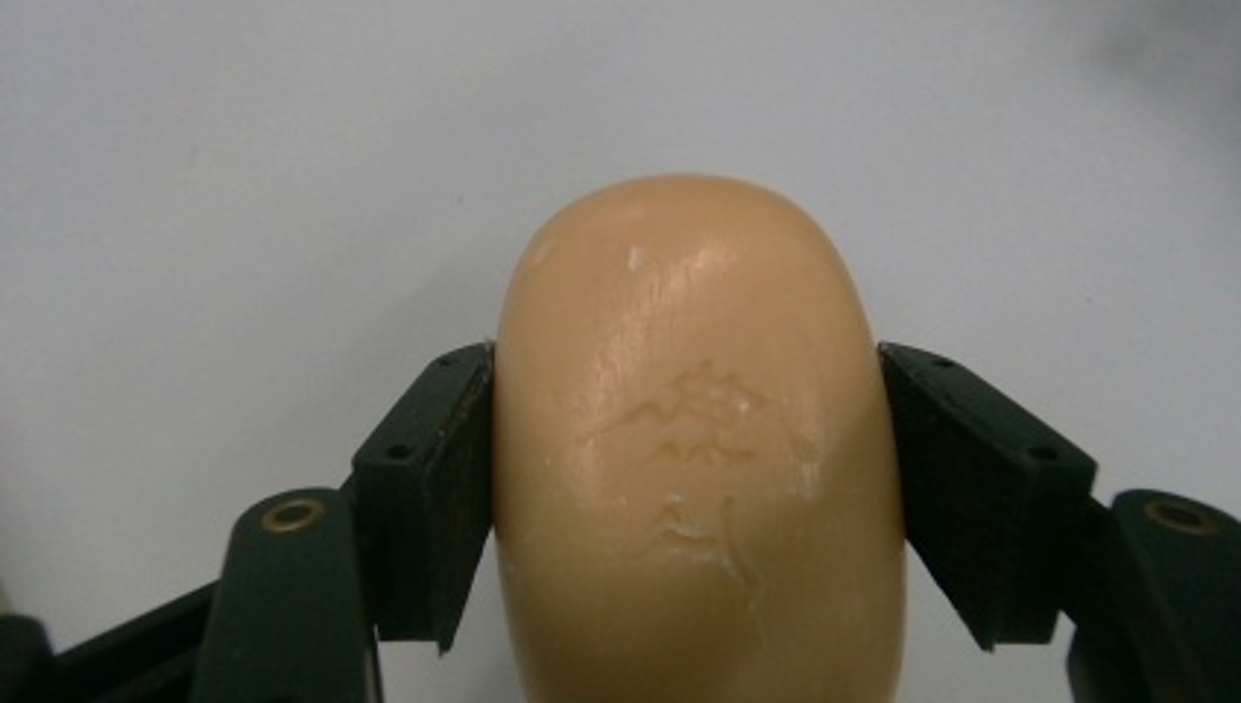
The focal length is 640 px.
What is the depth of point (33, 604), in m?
0.14
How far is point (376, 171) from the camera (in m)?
0.18
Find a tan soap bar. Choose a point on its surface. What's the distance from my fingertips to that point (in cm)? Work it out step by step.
Where the fingertips would meet: pixel (675, 394), depth ≈ 11.4 cm
Tan soap bar: pixel (700, 531), depth ≈ 7.3 cm
Ahead = object depth - fingertip depth = 7.3 - 11.4 = -4.1 cm
Right of the fingertips ≈ 0.0 cm
Down from the fingertips ≈ 1.3 cm
Total distance = √(ahead² + right² + down²) = √((-4.1)² + 0.0² + 1.3²) = 4.3 cm
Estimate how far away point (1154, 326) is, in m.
0.16
